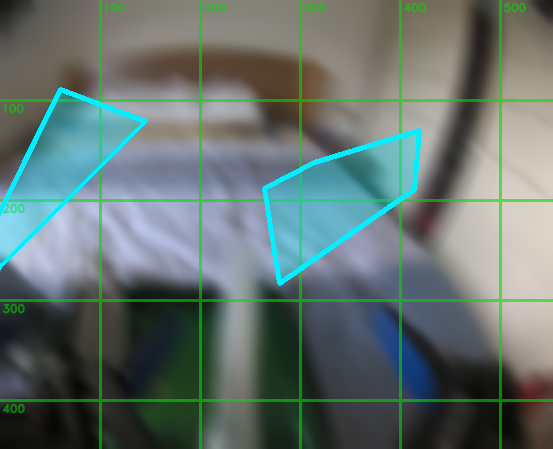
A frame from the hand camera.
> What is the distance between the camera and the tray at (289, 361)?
223 mm
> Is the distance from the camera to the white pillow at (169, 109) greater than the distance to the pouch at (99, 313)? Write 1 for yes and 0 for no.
1
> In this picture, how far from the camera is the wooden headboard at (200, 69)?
1116 mm
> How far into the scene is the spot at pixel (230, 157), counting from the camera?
744 mm
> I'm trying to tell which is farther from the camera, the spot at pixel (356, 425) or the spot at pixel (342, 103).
the spot at pixel (342, 103)
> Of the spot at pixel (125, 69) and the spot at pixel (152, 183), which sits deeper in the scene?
the spot at pixel (125, 69)
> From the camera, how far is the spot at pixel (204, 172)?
630 mm
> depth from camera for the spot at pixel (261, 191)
567 mm
